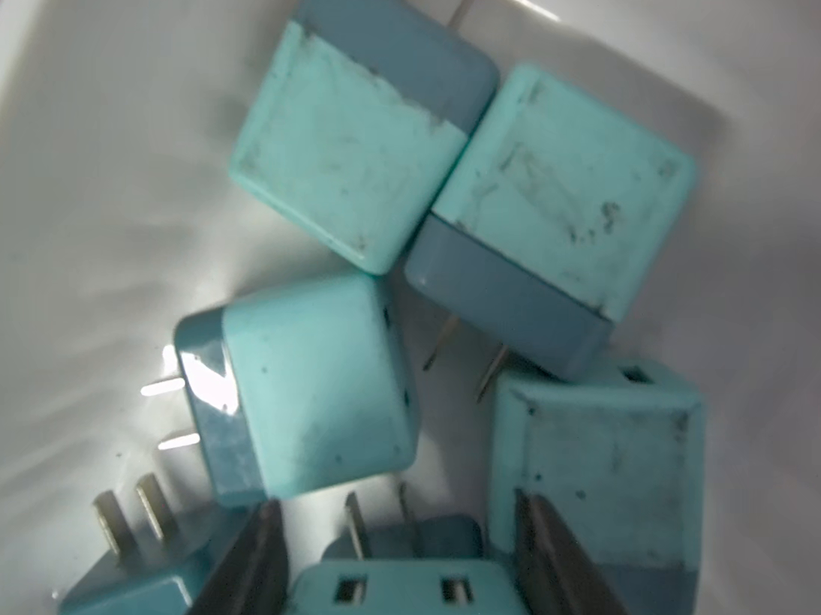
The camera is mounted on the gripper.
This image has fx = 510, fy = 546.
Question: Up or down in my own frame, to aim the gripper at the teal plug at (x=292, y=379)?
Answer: Go up.

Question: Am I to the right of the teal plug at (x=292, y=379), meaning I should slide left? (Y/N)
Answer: Y.

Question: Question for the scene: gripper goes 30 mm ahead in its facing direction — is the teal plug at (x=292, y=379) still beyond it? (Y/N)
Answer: N.

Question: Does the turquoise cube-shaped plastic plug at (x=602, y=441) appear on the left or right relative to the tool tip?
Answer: The turquoise cube-shaped plastic plug at (x=602, y=441)? right.

